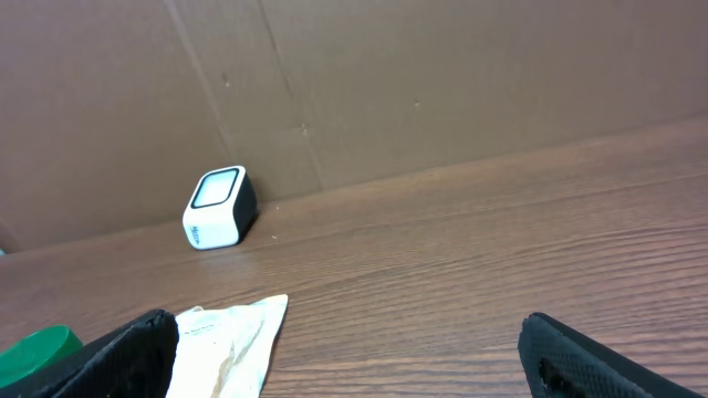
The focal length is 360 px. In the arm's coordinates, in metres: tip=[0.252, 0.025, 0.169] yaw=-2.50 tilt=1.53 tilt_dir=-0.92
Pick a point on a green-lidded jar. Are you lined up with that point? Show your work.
Green-lidded jar: at (52, 342)
Going straight down, the gripper lands: below the image
Error right in the image ~ -0.289 m
Error up in the image ~ 0.144 m
Image right, in the arm's axes = (cos(yaw), sin(yaw)) = (cos(-2.50), sin(-2.50)) = (-0.801, -0.598)
Image up, in the arm's axes = (-sin(yaw), cos(yaw)) = (0.598, -0.801)
Move = error right * image right + error up * image up = -0.289 * (-0.801, -0.598) + 0.144 * (0.598, -0.801) = (0.318, 0.057) m
Goal = tip + move = (0.252, 0.025) + (0.318, 0.057) = (0.570, 0.082) m
Length of the move = sqrt(0.318**2 + 0.057**2) = 0.323 m
Lined up (within 0.02 m)? 0.323 >= 0.02, so no
